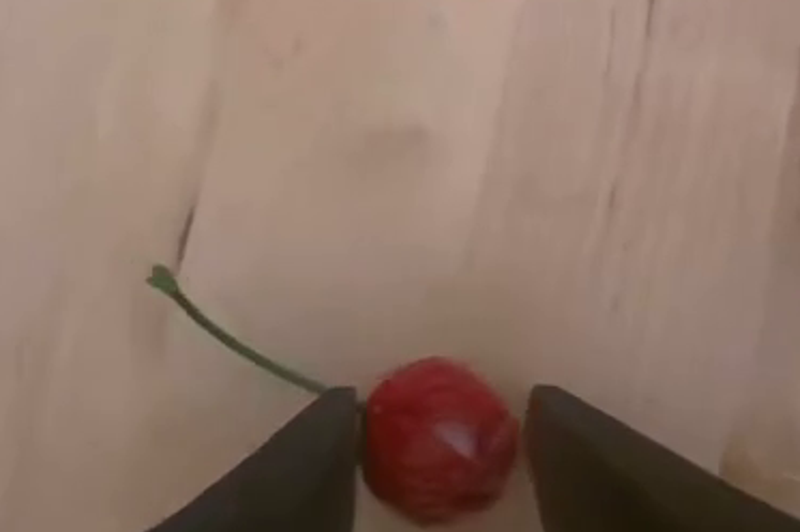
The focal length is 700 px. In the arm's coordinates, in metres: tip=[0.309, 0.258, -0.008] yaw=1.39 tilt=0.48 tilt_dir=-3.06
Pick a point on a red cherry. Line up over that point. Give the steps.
Red cherry: pixel (440, 442)
Spot straight below the gripper: (456, 408)
Gap right in the image ≈ -0.002 m
Gap up in the image ≈ -0.004 m
Image right, in the arm's axes = (cos(yaw), sin(yaw)) = (cos(1.39), sin(1.39)) = (0.180, 0.984)
Image up, in the arm's axes = (-sin(yaw), cos(yaw)) = (-0.984, 0.180)
Move = gap right × image right + gap up × image up = -0.002 × (0.180, 0.984) + (-0.004) × (-0.984, 0.180) = (0.004, -0.003) m
Target = tip + move = (0.309, 0.258) + (0.004, -0.003) = (0.313, 0.255) m
Distance to move = √(0.004² + (-0.003)²) = 0.005 m
Lined up before moving (within 0.02 m)? 0.005 < 0.02, so yes
